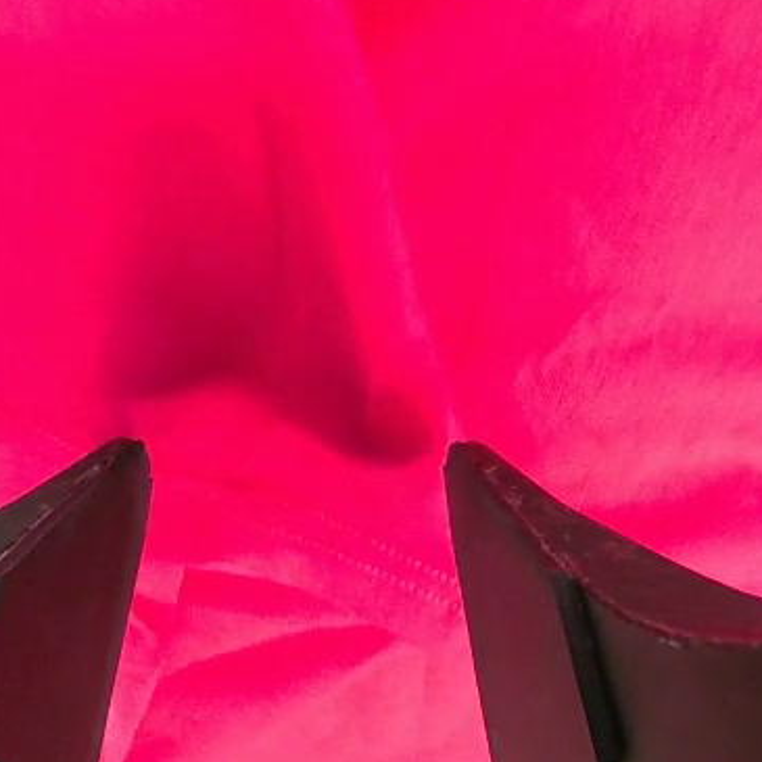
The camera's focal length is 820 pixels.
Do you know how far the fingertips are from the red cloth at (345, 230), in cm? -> 4.1
